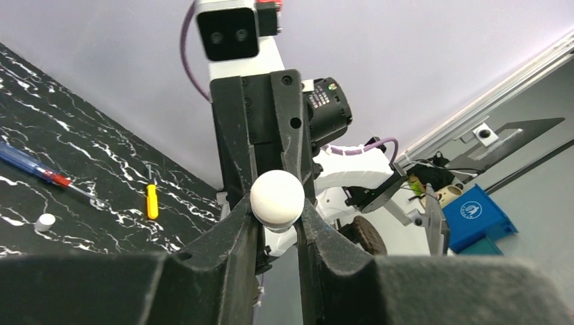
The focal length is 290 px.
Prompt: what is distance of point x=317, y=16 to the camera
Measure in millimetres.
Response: 628mm.

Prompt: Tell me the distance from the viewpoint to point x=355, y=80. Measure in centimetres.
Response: 71.3cm.

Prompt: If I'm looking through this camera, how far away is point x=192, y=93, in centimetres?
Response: 72.1cm.

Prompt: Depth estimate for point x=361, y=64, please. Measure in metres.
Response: 0.691m.

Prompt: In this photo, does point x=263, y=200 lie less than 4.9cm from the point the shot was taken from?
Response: No.

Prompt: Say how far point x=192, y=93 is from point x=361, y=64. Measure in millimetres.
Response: 414mm.

